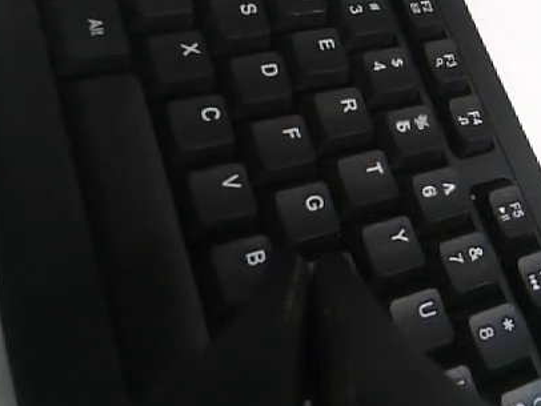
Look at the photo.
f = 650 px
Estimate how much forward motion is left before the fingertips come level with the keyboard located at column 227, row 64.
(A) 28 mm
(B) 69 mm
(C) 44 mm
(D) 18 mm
(B) 69 mm

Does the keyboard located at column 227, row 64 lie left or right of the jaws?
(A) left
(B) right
(A) left

